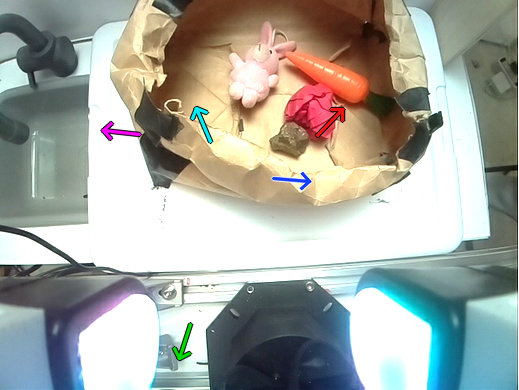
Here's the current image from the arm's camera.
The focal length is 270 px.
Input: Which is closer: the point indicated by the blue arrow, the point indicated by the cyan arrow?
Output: The point indicated by the blue arrow.
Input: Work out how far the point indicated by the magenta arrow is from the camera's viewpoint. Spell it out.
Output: Thirty centimetres.
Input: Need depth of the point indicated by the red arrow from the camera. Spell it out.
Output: Twenty-nine centimetres.
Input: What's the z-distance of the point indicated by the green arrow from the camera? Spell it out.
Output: Twenty-eight centimetres.
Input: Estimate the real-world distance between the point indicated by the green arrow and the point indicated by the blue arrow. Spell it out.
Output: Twenty-four centimetres.
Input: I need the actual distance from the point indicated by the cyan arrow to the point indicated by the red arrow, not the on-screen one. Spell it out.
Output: Sixteen centimetres.
